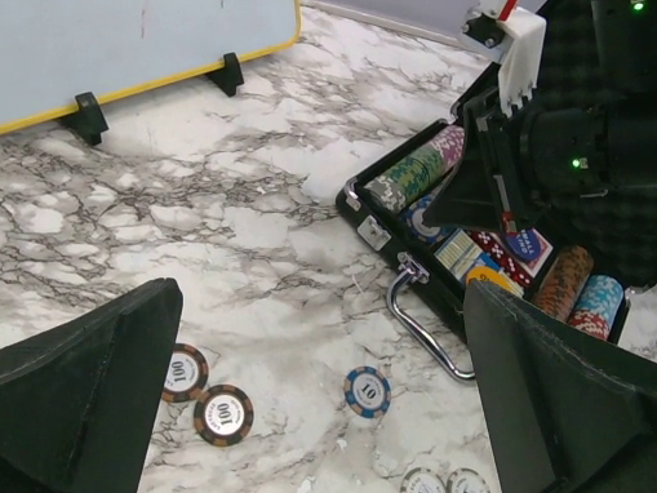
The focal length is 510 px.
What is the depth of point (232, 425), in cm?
33.4
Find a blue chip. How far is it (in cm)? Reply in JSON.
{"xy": [367, 389], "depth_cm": 39.5}
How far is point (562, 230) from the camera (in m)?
0.56
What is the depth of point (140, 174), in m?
0.41
